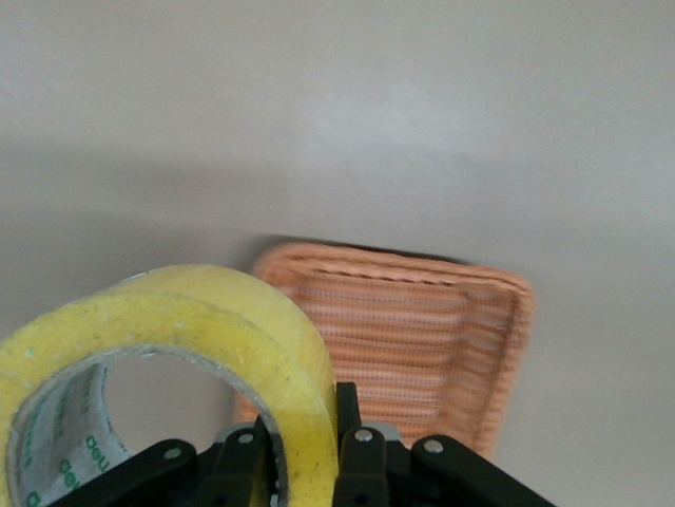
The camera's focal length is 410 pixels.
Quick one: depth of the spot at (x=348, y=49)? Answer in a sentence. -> Relative to the camera, the spot at (x=348, y=49) sits at a depth of 34.7 cm.
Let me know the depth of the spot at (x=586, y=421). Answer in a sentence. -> The camera sees the spot at (x=586, y=421) at a depth of 47.6 cm.
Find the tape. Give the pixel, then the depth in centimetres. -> (x=179, y=349), 10.5 cm
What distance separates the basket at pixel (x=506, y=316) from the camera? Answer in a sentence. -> Measured from the camera, the basket at pixel (x=506, y=316) is 37.4 cm away.
